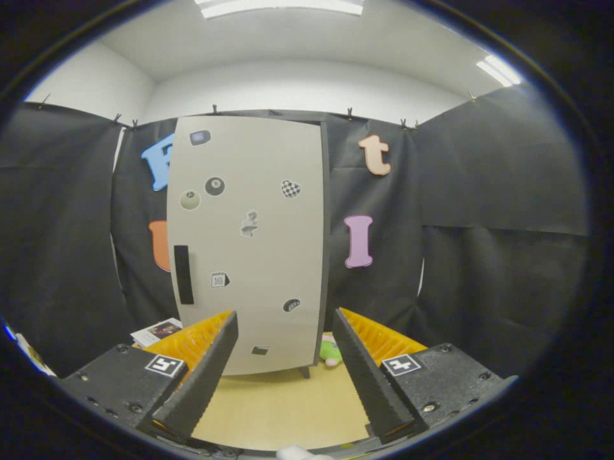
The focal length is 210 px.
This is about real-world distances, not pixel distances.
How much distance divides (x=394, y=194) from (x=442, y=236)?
388mm

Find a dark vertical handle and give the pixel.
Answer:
[183,275]

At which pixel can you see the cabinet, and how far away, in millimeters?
(249, 243), 425 millimeters

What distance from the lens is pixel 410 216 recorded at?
3.688 feet

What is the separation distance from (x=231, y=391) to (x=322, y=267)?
575 millimetres

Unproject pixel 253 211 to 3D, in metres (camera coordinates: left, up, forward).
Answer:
(0.111, 0.044, 0.426)

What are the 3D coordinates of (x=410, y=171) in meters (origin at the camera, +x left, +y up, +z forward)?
(-0.643, 0.410, 1.128)

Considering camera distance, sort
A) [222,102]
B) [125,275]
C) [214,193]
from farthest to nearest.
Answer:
[222,102] > [125,275] > [214,193]

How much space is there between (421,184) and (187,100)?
1.696m

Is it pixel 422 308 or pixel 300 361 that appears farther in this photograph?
pixel 422 308

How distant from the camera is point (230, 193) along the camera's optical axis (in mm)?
404

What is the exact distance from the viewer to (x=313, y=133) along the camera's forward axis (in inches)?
19.03

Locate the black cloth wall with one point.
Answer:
[474,255]

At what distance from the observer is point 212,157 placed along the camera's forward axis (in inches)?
15.07

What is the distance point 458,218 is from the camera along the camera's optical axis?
0.871 meters

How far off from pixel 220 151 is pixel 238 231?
0.668 ft

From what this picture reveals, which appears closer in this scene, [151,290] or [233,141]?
[233,141]

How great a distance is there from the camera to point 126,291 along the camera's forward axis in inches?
32.73

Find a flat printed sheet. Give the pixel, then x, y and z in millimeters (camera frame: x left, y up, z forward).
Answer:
[156, 331], at (594, -474, 584)

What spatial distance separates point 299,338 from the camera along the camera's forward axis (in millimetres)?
489

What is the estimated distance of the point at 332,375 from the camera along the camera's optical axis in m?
0.584
